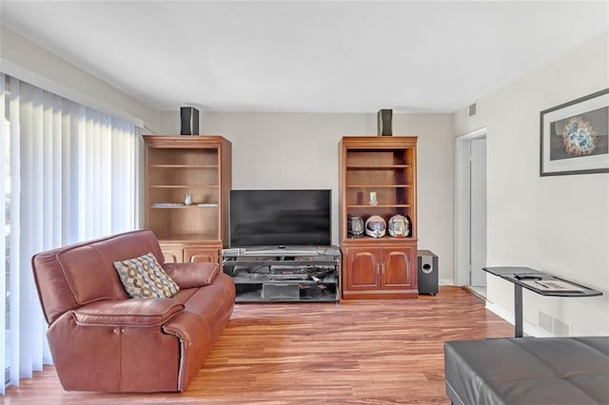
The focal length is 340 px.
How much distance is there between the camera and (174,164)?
4609mm

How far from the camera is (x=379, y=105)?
4.32 metres

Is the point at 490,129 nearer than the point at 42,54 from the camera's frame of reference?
No

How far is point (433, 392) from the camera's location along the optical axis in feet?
7.47

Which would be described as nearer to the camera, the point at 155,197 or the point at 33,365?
the point at 33,365

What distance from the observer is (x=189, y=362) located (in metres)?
2.25

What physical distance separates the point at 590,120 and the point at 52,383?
4.31m

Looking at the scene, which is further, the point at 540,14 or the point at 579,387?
the point at 540,14

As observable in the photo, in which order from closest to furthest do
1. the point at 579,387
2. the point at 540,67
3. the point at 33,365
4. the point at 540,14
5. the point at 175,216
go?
the point at 579,387 → the point at 540,14 → the point at 33,365 → the point at 540,67 → the point at 175,216

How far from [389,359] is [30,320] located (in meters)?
2.74

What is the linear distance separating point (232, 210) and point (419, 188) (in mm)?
2610

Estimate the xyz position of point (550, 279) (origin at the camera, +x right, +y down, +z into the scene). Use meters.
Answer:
(1.92, 0.61, 2.68)

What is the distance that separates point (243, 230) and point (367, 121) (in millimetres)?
2284

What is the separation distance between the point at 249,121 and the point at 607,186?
3871mm

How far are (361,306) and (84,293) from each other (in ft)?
9.28

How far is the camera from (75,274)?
229 cm

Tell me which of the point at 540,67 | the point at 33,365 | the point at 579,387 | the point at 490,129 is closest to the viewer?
the point at 579,387

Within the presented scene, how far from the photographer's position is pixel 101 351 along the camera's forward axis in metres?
2.17

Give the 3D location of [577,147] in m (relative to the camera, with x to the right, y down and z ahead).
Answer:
(2.09, -0.42, 2.62)

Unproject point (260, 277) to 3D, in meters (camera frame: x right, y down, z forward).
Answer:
(-0.54, 0.92, 4.21)

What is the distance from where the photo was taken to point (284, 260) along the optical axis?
4152mm

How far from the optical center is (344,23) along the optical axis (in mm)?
2234

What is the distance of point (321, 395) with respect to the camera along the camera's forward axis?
2258 millimetres
